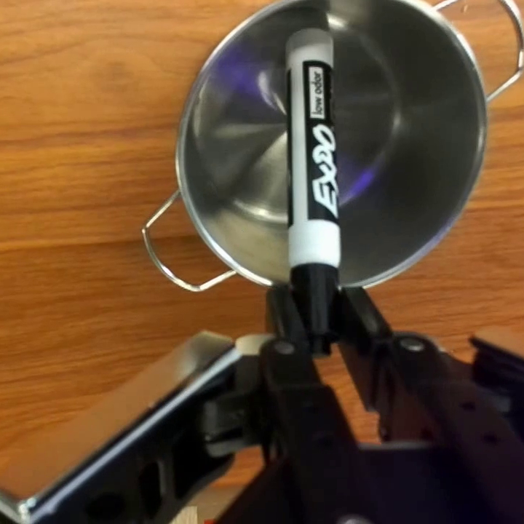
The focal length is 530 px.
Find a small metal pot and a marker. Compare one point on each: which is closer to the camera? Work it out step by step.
Small metal pot: pixel (410, 95), depth: about 20.1 cm
Marker: pixel (313, 224), depth: about 16.9 cm
Depths: 16.9 < 20.1
Answer: marker
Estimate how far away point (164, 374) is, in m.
0.116
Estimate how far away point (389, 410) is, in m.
0.120
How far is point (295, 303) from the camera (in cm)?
16.5
